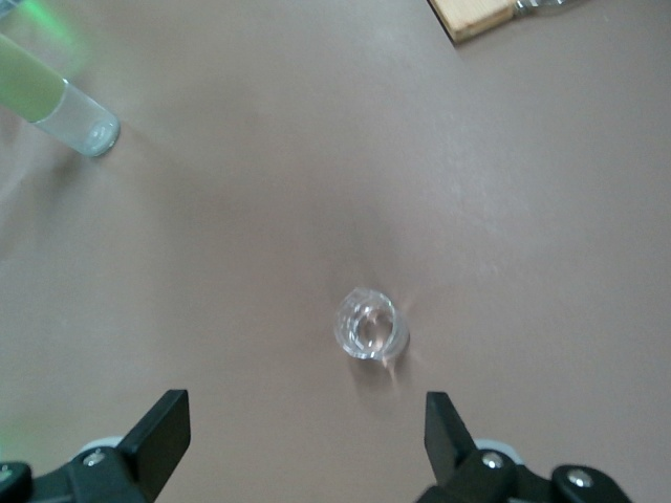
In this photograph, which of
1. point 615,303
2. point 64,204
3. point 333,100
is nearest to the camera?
point 615,303

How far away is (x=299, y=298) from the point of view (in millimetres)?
384

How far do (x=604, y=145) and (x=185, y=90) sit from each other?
1.631ft

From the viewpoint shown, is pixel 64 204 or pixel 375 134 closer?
pixel 375 134

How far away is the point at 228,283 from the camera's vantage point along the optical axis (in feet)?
1.372

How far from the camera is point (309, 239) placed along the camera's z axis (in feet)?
1.317

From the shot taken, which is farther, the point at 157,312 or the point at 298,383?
the point at 157,312

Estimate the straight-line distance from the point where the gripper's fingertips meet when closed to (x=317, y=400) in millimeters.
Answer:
193

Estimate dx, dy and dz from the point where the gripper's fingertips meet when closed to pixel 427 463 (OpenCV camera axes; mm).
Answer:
(77, 97, 137)

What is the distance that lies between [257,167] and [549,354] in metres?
0.341

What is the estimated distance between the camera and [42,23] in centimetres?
76.1

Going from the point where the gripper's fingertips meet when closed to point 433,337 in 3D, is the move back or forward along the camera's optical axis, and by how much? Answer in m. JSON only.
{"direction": "forward", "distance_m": 0.165}

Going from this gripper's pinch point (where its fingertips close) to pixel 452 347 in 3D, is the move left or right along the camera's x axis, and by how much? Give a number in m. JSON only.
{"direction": "right", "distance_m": 0.102}

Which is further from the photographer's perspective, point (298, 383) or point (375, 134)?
point (375, 134)

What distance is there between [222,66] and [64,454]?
49.3cm

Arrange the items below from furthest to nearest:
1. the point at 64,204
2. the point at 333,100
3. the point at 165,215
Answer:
the point at 64,204
the point at 165,215
the point at 333,100

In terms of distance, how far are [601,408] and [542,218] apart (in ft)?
0.480

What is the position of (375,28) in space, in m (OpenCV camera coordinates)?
(0.044, -0.259, 0.464)

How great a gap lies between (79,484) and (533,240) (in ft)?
1.068

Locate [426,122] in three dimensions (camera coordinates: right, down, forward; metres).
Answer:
(0.087, -0.130, 0.399)

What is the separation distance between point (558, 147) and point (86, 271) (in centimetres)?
53.6

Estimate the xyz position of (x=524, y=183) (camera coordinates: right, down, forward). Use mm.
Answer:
(159, -59, 344)

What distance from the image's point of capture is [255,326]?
15.36 inches

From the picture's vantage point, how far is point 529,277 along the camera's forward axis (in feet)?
1.045

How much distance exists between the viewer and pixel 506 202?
34.4 centimetres

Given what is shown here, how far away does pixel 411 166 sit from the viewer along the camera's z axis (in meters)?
0.388

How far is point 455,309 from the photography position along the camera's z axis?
0.330 metres
